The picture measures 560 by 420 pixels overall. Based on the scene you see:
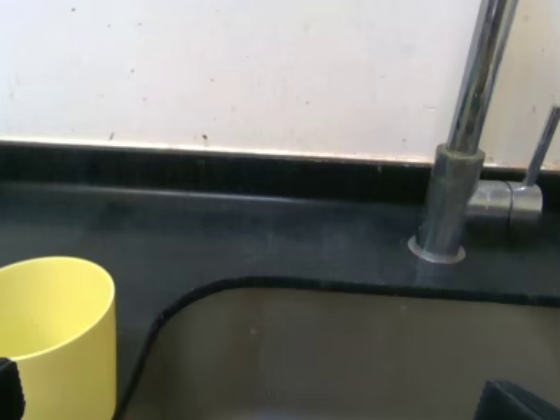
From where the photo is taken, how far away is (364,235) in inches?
17.27

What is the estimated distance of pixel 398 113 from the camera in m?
0.477

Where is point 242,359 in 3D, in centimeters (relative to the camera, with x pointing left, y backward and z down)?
(2.6, -31.3, 10.1)

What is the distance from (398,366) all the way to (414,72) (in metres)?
0.278

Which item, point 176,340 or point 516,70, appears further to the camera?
point 516,70

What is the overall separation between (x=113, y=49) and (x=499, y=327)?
419 mm

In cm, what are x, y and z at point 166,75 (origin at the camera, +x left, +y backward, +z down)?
(11.4, -46.7, -13.4)

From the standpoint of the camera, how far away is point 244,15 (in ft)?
1.443

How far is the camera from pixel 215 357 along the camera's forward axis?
0.312 meters

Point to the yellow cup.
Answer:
(27, 347)

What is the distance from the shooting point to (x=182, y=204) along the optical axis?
0.480 metres

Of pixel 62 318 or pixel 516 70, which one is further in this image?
pixel 516 70

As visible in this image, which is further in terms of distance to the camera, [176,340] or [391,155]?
[391,155]

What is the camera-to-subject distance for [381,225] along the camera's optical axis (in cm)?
45.6

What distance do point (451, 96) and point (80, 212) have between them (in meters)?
0.382

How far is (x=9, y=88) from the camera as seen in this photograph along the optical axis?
0.477 metres

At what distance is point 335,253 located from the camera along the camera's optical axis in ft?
1.345

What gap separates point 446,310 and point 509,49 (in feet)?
0.830
